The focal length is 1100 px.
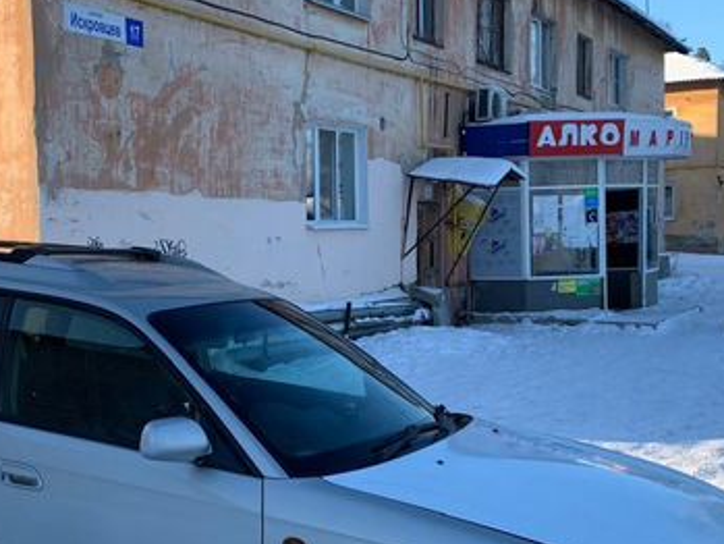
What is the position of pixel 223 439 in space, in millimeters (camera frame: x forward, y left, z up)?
(3577, 457, -550)

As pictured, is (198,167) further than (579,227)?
No

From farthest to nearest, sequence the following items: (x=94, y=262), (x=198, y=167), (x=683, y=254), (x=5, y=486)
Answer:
(x=683, y=254), (x=198, y=167), (x=94, y=262), (x=5, y=486)

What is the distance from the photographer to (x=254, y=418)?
369 cm

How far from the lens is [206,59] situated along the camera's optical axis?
12223 mm

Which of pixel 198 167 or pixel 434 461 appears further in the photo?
pixel 198 167

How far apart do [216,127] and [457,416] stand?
8.28 metres

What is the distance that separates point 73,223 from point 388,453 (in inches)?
278

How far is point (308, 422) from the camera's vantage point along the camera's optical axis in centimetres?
389

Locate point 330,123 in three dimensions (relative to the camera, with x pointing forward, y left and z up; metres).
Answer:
(14.85, 0.43, 1.98)

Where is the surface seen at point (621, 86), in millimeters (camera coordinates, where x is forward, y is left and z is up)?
(28282, -6273, 4531)

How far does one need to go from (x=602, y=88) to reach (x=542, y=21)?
4.54 meters

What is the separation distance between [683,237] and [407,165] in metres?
30.3

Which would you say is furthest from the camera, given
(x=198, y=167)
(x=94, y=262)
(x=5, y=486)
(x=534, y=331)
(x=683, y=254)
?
(x=683, y=254)

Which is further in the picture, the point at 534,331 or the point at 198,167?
the point at 534,331

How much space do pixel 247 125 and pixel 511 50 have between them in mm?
9176

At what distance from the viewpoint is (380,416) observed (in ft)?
14.0

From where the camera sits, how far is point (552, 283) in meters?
18.8

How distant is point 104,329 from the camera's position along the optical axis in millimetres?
3903

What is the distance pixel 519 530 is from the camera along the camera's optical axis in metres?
3.31

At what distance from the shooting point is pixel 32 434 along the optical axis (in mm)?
3797

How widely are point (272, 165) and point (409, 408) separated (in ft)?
30.1

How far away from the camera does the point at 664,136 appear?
738 inches
